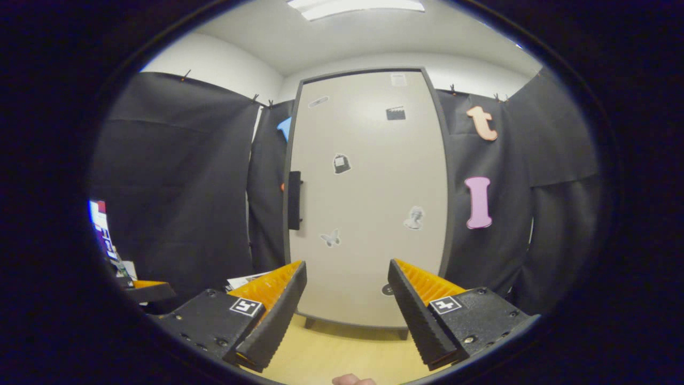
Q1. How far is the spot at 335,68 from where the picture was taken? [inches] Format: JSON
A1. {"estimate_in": 52.6}

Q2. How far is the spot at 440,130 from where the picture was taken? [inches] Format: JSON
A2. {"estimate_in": 12.0}

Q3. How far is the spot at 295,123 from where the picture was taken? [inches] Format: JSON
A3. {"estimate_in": 16.6}

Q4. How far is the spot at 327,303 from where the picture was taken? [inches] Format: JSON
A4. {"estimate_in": 14.1}

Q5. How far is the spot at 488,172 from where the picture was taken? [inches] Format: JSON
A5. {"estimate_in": 27.6}

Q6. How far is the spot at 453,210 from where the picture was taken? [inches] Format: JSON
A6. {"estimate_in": 11.4}

